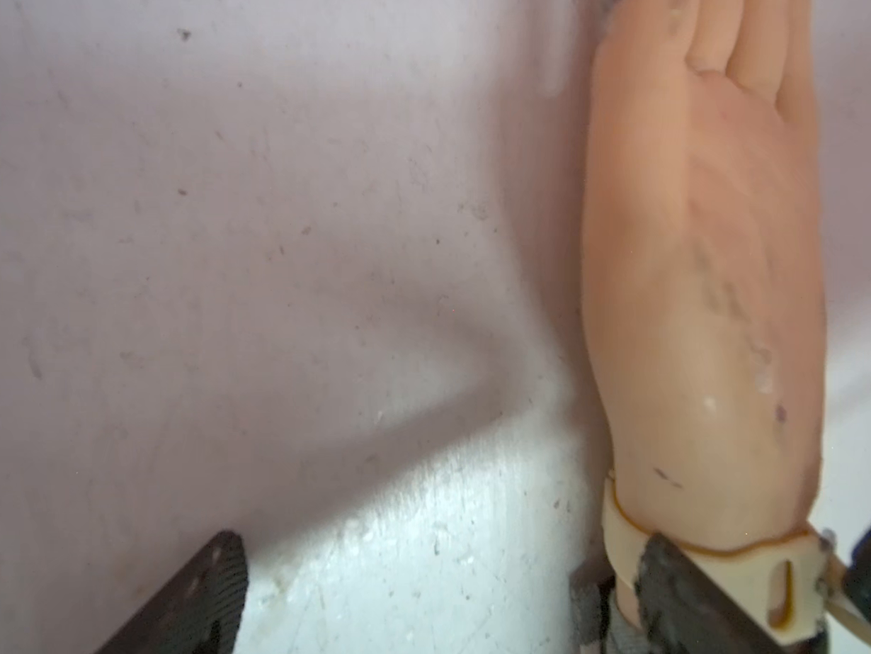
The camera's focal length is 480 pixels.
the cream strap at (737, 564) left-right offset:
Right by 6.7 centimetres.
